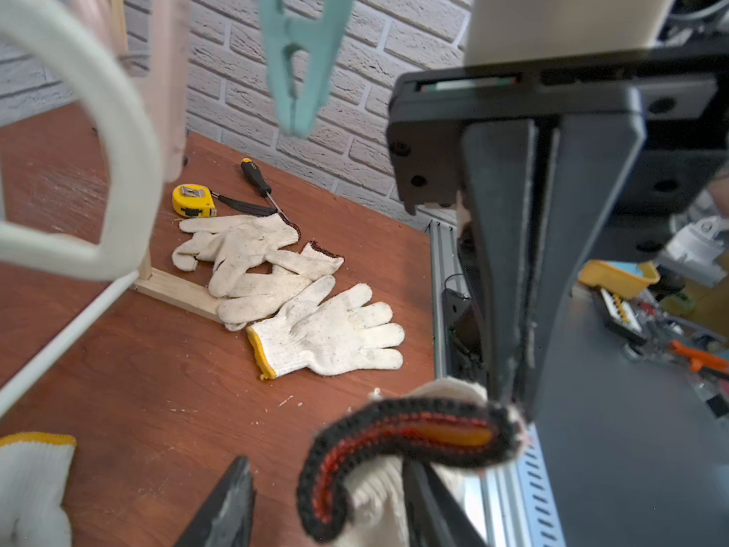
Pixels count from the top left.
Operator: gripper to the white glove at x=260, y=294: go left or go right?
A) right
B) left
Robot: B) left
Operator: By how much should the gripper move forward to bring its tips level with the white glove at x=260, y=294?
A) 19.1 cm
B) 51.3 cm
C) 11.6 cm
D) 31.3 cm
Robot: D) 31.3 cm
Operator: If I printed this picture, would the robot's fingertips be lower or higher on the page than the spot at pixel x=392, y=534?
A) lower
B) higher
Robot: B) higher
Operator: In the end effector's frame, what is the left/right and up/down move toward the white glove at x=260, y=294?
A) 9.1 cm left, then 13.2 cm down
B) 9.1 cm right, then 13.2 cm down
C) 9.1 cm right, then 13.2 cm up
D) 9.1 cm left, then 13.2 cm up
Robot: A) 9.1 cm left, then 13.2 cm down
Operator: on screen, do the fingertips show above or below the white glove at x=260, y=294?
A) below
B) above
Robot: A) below
